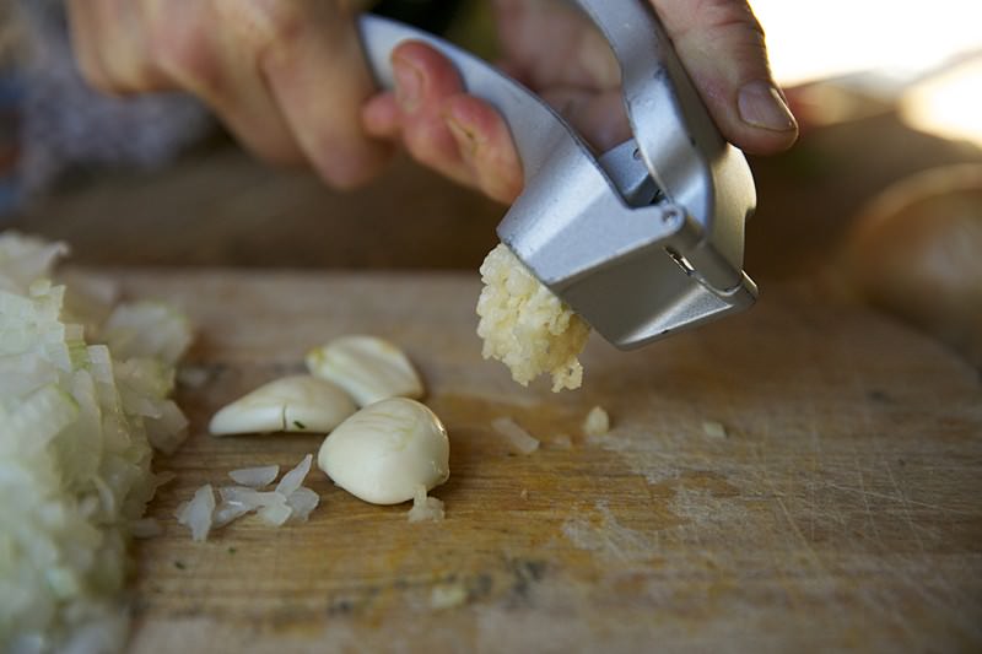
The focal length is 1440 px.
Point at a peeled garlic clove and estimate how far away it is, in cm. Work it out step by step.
Location: (286, 407)
Opposite edges: (211, 419), (350, 398)
Size in the image = √((350 − 211)² + (419 − 398)²) = 141 px
Actual size ≈ 2.8 cm
Distance from the camera = focal length × actual size ÷ size in the image = 1440 × 2.8 ÷ 141 = 28.6 cm
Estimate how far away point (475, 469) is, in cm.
28.1
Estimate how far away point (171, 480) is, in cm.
27.6
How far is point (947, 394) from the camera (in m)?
0.31
